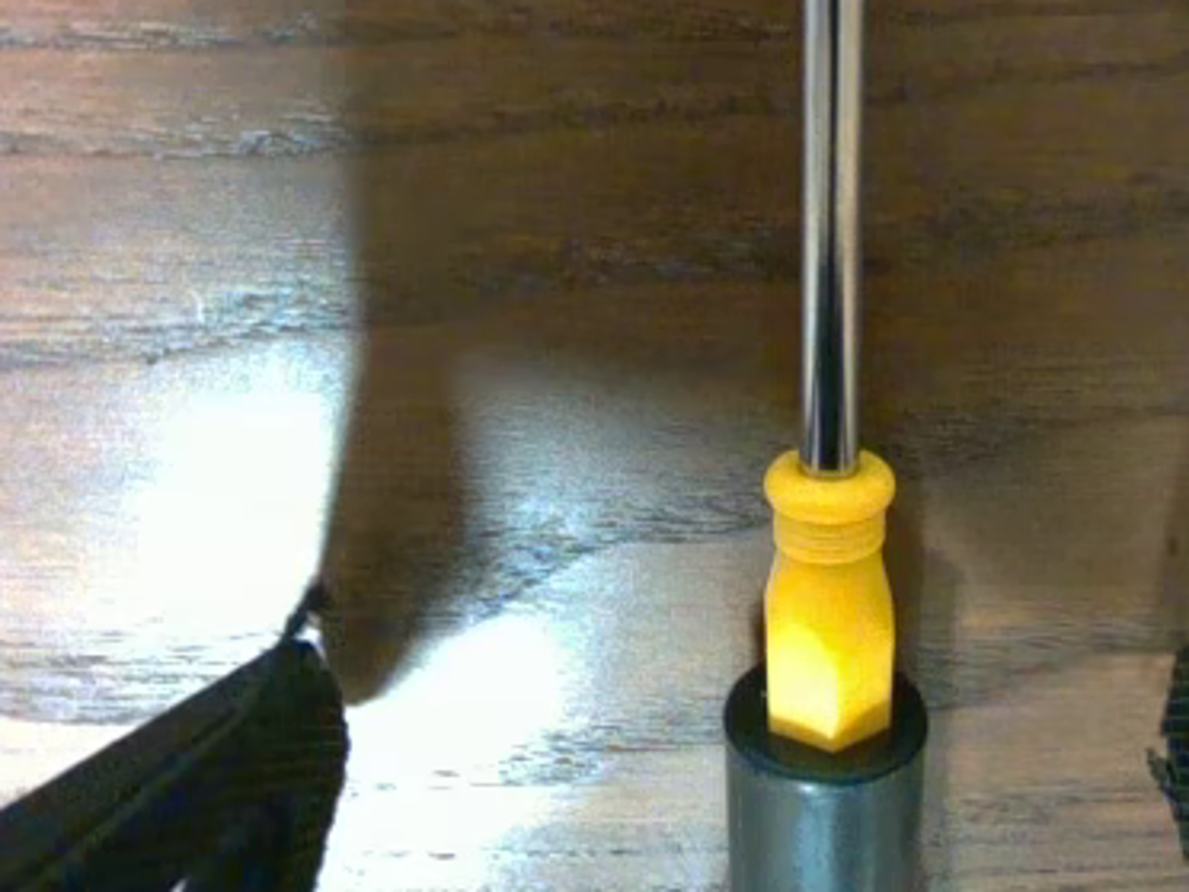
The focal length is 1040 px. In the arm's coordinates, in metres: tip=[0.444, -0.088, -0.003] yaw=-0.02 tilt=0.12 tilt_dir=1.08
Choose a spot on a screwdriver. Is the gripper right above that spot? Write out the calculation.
Screwdriver: at (823, 708)
Where the gripper would land: (742, 731)
Offset right in the picture ≈ 0.007 m
Offset up in the picture ≈ 0.007 m
Picture right, in the arm's axes = (cos(yaw), sin(yaw)) = (cos(-0.02), sin(-0.02)) = (1.000, -0.020)
Picture up, in the arm's axes = (-sin(yaw), cos(yaw)) = (0.020, 1.000)
Move = offset right * picture right + offset up * picture up = 0.007 * (1.000, -0.020) + 0.007 * (0.020, 1.000) = (0.007, 0.007) m
Goal = tip + move = (0.444, -0.088) + (0.007, 0.007) = (0.451, -0.081) m
Distance to move = sqrt(0.007^2 + 0.007^2) = 0.010 m
Lined up (within 0.02 m)? 0.010 < 0.02, so yes
